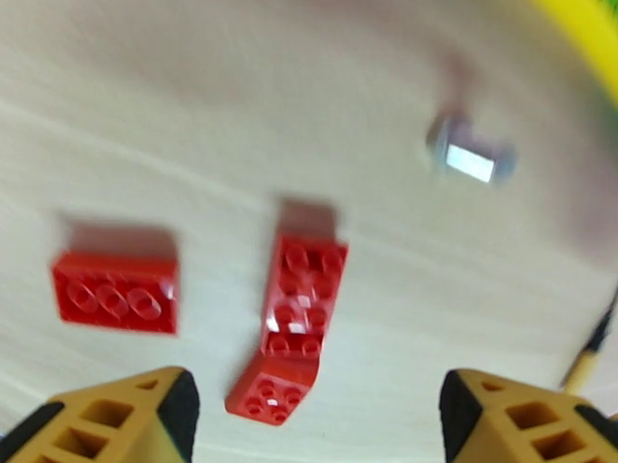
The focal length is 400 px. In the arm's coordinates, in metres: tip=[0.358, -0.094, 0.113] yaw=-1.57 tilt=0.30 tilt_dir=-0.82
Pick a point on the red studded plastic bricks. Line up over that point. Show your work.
Red studded plastic bricks: at (301, 298)
Where the gripper would land: (276, 254)
Offset right in the picture ~ 0.011 m
Offset up in the picture ~ -0.023 m
Picture right, in the arm's axes = (cos(yaw), sin(yaw)) = (cos(-1.57), sin(-1.57)) = (0.001, -1.000)
Picture up, in the arm's axes = (-sin(yaw), cos(yaw)) = (1.000, 0.001)
Move = offset right * picture right + offset up * picture up = 0.011 * (0.001, -1.000) + (-0.023) * (1.000, 0.001) = (-0.023, -0.011) m
New position = tip + move = (0.358, -0.094) + (-0.023, -0.011) = (0.335, -0.105) m
Length of the move = sqrt((-0.023)**2 + (-0.011)**2) = 0.025 m
Lined up before moving (within 0.02 m)? 0.025 >= 0.02, so no
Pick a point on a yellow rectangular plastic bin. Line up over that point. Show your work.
Yellow rectangular plastic bin: at (585, 7)
Where the gripper would land: (276, 254)
Offset right in the picture ~ 0.149 m
Offset up in the picture ~ 0.126 m
Picture right, in the arm's axes = (cos(yaw), sin(yaw)) = (cos(-1.57), sin(-1.57)) = (0.001, -1.000)
Picture up, in the arm's axes = (-sin(yaw), cos(yaw)) = (1.000, 0.001)
Move = offset right * picture right + offset up * picture up = 0.149 * (0.001, -1.000) + 0.126 * (1.000, 0.001) = (0.126, -0.149) m
New position = tip + move = (0.358, -0.094) + (0.126, -0.149) = (0.484, -0.243) m
Length of the move = sqrt(0.126**2 + (-0.149)**2) = 0.195 m
Lined up before moving (within 0.02 m)? 0.195 >= 0.02, so no
